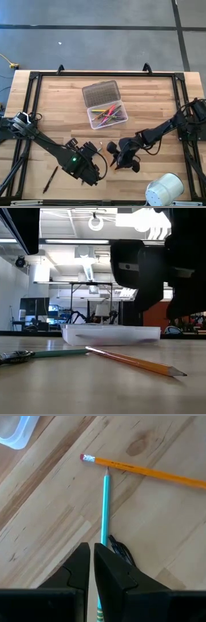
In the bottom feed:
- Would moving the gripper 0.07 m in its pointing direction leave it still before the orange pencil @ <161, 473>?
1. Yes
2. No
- 1. Yes
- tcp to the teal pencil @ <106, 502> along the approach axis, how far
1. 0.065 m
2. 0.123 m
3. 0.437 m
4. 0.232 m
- 2. 0.123 m
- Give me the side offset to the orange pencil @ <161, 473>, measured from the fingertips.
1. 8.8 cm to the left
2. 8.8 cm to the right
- 2. 8.8 cm to the right
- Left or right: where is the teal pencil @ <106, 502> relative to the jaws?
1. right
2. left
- 1. right
